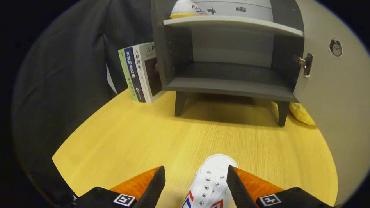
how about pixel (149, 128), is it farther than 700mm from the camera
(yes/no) no
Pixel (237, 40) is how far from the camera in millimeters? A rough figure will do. approx. 419mm
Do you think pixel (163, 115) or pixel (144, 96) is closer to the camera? pixel (163, 115)
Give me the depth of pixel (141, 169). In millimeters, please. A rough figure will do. approx. 214mm
